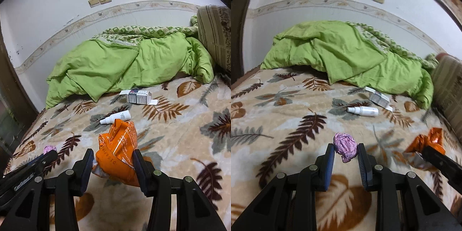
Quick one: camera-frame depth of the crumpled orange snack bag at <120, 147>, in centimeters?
Maybe 10.6 cm.

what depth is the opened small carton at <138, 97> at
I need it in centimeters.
Roughly 36.8 cm.

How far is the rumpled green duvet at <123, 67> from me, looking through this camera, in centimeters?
The camera is 48.0 cm from the rumpled green duvet at <123, 67>.

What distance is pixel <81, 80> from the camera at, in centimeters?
The camera is 49.3 cm from pixel <81, 80>.

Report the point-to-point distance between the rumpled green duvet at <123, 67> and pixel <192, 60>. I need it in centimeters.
Looks like 38.7 cm.

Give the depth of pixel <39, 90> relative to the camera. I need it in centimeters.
93.1 cm or so.

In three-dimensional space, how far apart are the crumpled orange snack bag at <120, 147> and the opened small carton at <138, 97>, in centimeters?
Estimated: 28.9 cm.

